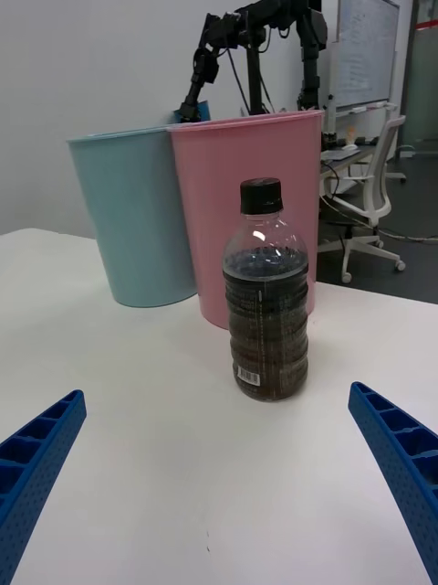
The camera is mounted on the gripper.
Q1. For this image, determine the depth of the surface at [22, 295]. Report lengths in millimeters.
A1. 577

Q2. what depth is the pink bin at [212, 201] at
Report lengths in millimeters.
A2. 353

Q3. How far is the light blue bin at [132, 216] from me, looking through this camera, in millimeters?
A3. 434

Q4. From the camera, how far is the surface at [214, 345], in millimeters?
A4. 400

Q5. Distance from camera: which is greater, the surface at [265, 290] or the surface at [368, 258]?
A5. surface at [368, 258]

Q6. What distance is the surface at [131, 46] from the camera at, in millimeters?
A6. 1711

Q7. what is distance between the light blue bin at [132, 216] and the pink bin at [212, 201]
Report lengths in millimeters.
A7. 126

Q8. How far from the camera would you say the surface at [57, 24] is, in millimeters?
A8. 1438

